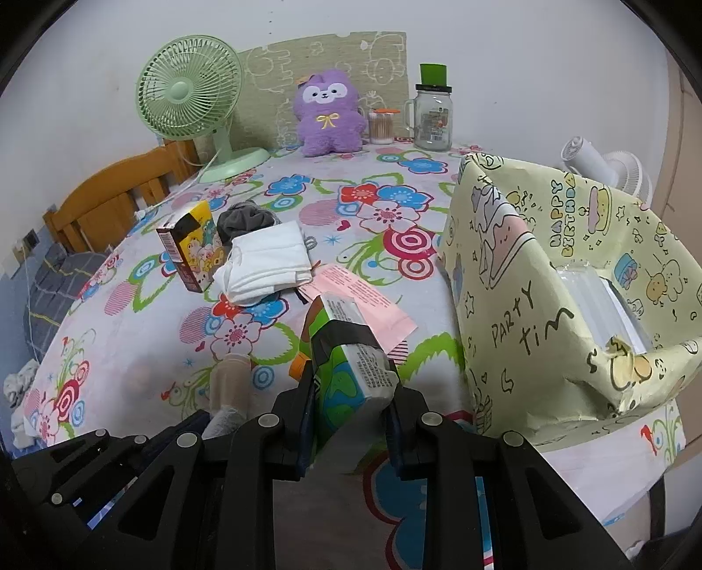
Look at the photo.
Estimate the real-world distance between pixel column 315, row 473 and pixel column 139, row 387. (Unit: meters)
0.155 m.
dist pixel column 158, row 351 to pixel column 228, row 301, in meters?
0.078 m.
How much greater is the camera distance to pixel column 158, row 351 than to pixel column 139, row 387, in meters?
0.024 m.
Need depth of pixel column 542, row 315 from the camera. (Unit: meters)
0.065 m.
